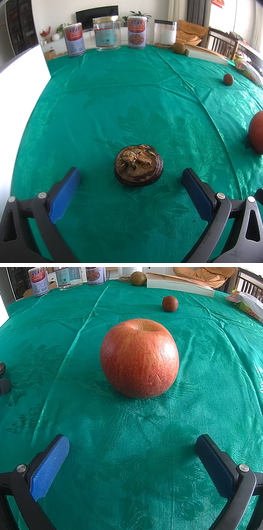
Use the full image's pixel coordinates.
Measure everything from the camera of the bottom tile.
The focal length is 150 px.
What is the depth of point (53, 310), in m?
0.266
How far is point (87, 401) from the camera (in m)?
0.132
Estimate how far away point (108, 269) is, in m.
1.740
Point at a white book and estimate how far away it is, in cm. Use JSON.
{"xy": [178, 284], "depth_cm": 32.2}
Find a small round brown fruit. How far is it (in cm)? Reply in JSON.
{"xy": [169, 303], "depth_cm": 22.2}
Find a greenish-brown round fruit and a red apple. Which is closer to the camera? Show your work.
Greenish-brown round fruit: at (137, 278), depth ~ 32.6 cm
Red apple: at (139, 358), depth ~ 9.4 cm
Compare the depths: 9.4 < 32.6
Closer to the camera: red apple
